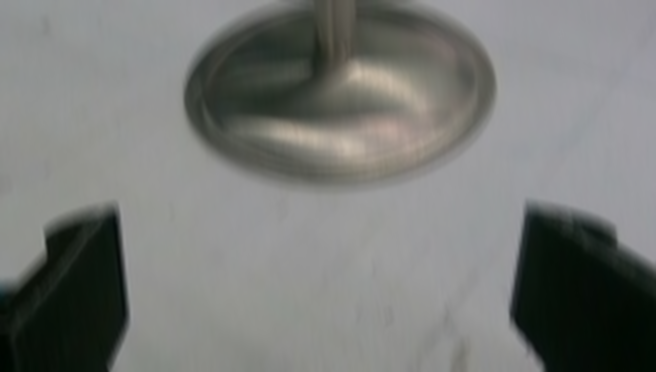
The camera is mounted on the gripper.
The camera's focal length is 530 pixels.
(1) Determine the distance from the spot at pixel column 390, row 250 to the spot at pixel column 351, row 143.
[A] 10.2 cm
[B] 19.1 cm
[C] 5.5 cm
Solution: [C] 5.5 cm
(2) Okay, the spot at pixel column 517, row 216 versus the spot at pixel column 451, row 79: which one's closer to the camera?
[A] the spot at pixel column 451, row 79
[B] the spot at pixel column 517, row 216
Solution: [B] the spot at pixel column 517, row 216
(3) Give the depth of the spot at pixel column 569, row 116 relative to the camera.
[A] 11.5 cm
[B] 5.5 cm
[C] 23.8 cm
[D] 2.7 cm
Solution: [C] 23.8 cm
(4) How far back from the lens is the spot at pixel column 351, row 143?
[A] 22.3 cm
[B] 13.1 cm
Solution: [A] 22.3 cm
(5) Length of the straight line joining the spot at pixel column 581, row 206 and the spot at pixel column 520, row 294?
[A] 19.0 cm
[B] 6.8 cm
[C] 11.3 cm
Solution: [C] 11.3 cm
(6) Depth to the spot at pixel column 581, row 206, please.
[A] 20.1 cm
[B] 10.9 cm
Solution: [A] 20.1 cm
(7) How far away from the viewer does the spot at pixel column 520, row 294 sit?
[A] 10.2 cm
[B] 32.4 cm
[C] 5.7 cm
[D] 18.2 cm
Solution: [A] 10.2 cm
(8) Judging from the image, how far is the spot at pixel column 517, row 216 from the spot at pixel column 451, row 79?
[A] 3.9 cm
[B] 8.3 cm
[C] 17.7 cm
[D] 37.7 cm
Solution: [B] 8.3 cm
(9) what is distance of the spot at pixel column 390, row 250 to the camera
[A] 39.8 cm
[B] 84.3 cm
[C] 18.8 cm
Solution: [C] 18.8 cm
